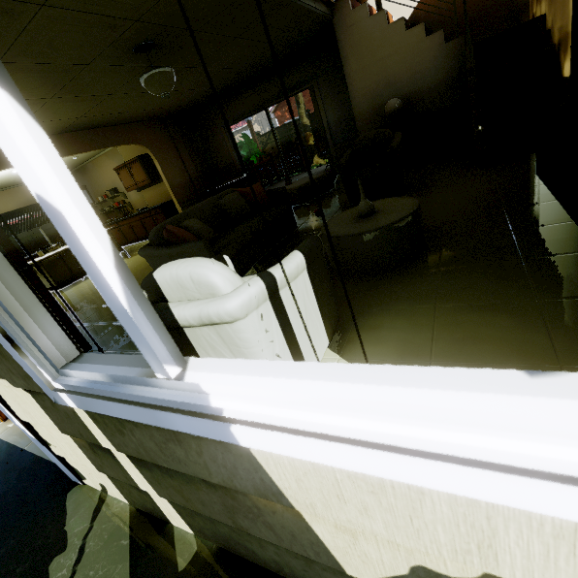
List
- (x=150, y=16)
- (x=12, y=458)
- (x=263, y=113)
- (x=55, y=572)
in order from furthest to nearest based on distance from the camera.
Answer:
1. (x=263, y=113)
2. (x=150, y=16)
3. (x=12, y=458)
4. (x=55, y=572)

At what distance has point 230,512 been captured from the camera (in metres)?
0.89

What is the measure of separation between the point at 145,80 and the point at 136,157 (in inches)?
212

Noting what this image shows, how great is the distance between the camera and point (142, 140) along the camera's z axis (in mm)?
7570

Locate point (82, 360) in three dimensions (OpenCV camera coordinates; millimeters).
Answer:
(-623, 216, 930)

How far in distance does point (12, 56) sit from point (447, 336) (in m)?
4.61

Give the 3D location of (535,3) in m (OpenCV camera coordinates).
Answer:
(3.90, -4.52, 4.98)

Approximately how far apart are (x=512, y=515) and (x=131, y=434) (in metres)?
0.91

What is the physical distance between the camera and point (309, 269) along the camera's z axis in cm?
167

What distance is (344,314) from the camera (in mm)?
2214

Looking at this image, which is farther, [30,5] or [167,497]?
[30,5]

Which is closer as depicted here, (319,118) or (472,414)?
(472,414)

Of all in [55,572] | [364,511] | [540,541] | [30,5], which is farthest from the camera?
[30,5]

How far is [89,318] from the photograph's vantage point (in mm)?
4333

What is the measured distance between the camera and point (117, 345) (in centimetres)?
313

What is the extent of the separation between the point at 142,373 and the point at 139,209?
10120 millimetres

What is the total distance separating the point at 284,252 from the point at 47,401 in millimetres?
3058

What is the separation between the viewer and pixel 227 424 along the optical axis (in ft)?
1.95

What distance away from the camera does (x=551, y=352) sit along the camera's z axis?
1.38m

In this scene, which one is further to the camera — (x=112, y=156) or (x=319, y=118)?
(x=112, y=156)

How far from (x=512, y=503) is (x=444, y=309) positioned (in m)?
1.65

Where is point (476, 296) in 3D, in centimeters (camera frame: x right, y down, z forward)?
(114, 4, 190)

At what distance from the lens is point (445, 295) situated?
6.60 feet
